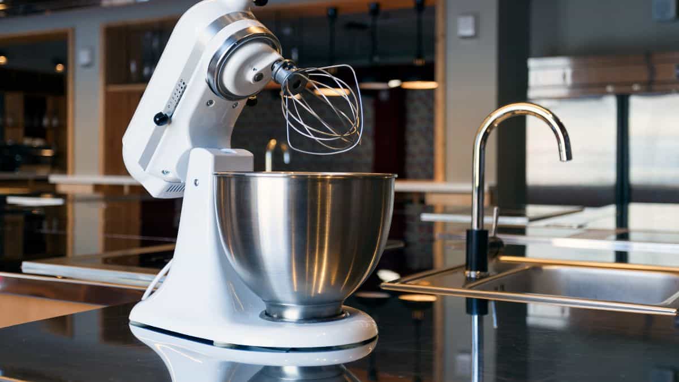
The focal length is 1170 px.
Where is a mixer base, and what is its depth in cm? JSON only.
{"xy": [254, 352], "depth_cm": 140.9}
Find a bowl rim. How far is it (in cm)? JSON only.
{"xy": [304, 175], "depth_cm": 137.7}
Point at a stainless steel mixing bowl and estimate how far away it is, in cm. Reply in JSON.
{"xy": [304, 235], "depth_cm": 138.7}
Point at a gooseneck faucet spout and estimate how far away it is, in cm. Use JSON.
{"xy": [478, 172], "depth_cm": 198.7}
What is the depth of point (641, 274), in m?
2.210
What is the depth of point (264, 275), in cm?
142.1
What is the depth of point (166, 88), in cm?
158.8
